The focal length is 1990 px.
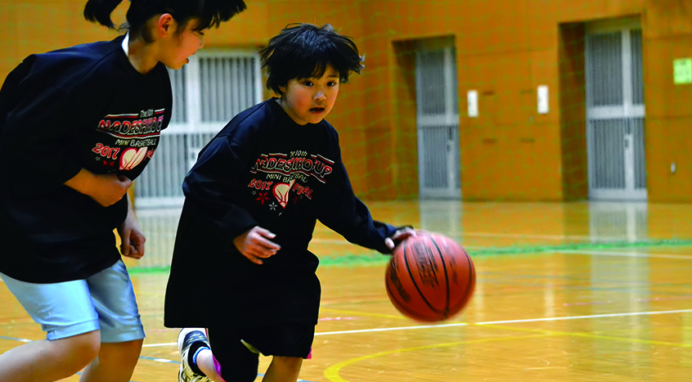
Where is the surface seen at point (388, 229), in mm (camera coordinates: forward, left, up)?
(5770, -122, -111)

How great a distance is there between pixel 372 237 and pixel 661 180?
2076 centimetres

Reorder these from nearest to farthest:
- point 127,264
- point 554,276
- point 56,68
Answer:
1. point 56,68
2. point 554,276
3. point 127,264

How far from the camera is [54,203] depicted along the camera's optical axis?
15.1 feet

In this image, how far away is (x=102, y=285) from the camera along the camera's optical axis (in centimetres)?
483

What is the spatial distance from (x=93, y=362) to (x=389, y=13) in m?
26.7

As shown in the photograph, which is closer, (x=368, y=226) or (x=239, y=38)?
(x=368, y=226)

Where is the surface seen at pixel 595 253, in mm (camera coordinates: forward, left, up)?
(15206, -1907, -474)

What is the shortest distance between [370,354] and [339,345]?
0.46 meters

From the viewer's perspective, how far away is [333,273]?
1392 centimetres

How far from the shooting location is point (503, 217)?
919 inches

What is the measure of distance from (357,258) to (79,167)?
11.4 m

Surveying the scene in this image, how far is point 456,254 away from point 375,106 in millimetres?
26842

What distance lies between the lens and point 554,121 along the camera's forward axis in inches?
1108

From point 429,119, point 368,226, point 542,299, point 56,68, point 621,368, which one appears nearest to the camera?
point 56,68

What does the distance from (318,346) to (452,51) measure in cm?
2329

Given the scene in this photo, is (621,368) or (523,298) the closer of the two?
(621,368)

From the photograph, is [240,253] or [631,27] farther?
[631,27]

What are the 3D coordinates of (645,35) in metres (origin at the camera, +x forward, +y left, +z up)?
(25.84, -3.89, 2.01)

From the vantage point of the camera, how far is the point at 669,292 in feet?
35.3

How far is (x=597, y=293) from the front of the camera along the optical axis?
35.8ft

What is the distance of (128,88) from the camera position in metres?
4.73

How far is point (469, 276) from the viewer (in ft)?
18.9
